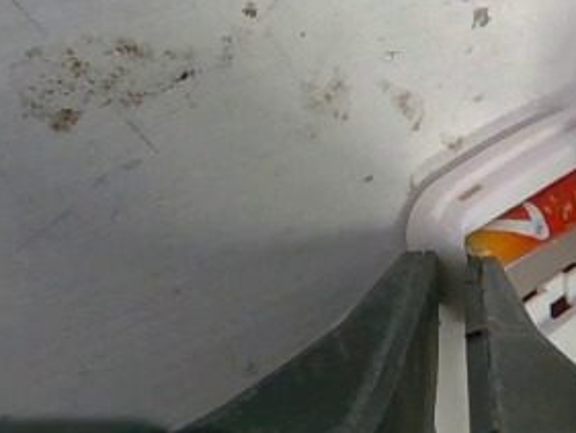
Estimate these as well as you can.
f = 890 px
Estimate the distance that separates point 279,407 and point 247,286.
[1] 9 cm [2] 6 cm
2
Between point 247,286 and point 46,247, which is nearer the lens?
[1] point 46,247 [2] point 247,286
1
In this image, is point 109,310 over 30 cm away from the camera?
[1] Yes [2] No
2
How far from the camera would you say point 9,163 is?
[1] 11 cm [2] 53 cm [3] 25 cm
1
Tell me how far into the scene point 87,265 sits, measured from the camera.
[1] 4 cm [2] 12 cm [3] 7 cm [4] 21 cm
2
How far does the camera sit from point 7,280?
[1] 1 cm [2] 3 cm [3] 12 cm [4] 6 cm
3
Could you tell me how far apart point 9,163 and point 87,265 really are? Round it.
2 cm.
